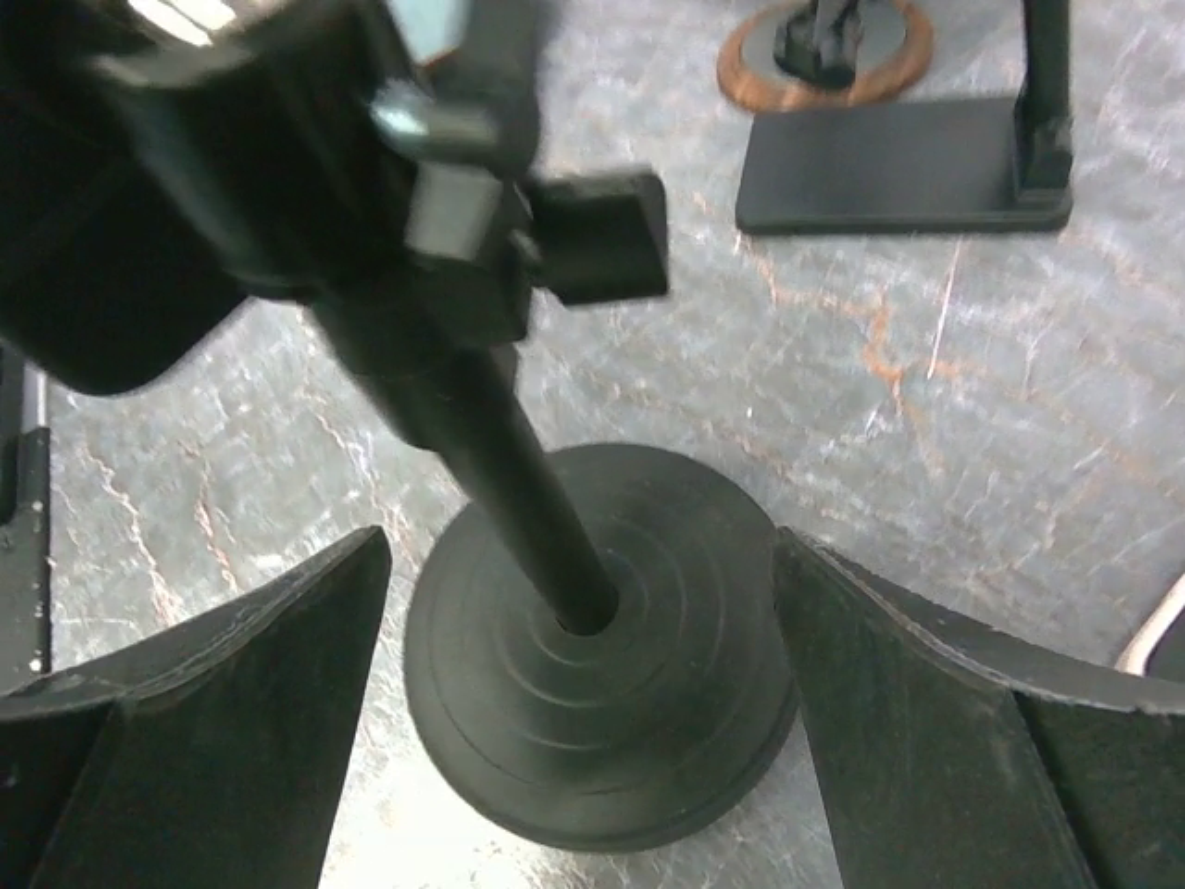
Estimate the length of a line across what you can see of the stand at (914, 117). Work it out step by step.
True size ≈ 11.5 cm
Edge pixels: (757, 119), (1070, 116)
Size in pixels = √((1070 - 757)² + (119 - 116)²) = 313 px
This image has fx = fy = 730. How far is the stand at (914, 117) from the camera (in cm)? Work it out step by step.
Distance from the camera = focal length · true size / size in pixels = 730 · 11.5 / 313 = 26.8 cm
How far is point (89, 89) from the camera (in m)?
0.06
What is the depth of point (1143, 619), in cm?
17.7
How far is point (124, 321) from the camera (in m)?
0.10
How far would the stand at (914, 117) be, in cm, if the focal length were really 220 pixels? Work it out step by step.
Distance from the camera = focal length · true size / size in pixels = 220 · 11.5 / 313 = 8.1 cm
